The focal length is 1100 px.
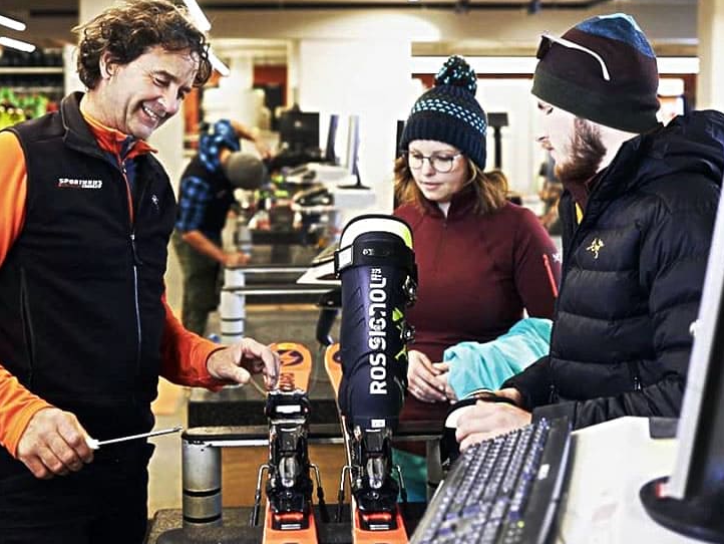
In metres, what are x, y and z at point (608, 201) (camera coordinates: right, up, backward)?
(0.35, 0.10, -1.55)

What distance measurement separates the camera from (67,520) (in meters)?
1.84

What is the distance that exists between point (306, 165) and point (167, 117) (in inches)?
188

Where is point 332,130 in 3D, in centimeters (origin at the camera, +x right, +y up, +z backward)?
(-16, 76, -591)

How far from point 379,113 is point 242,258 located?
5.69 feet

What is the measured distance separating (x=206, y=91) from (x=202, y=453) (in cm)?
1245

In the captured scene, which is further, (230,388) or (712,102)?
(712,102)

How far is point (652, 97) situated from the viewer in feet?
5.37

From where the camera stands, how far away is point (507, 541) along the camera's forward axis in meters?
0.91

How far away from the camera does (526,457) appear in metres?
1.12

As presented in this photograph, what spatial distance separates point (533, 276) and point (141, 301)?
3.17ft

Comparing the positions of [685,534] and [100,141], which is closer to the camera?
[685,534]

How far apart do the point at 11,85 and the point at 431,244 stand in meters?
7.59

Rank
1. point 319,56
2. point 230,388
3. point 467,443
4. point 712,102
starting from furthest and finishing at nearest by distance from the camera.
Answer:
point 319,56 > point 712,102 > point 230,388 > point 467,443

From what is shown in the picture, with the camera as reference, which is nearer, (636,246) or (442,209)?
(636,246)

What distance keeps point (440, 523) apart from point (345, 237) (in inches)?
26.3

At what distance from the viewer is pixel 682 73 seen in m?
2.68

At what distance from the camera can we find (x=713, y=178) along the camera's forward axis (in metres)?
1.49

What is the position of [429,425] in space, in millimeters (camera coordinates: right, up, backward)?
(110, -249, -1786)

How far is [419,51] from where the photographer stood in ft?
9.15

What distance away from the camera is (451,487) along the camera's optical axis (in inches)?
43.4

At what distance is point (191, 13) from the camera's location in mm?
2038

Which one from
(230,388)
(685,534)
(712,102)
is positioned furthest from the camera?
(712,102)
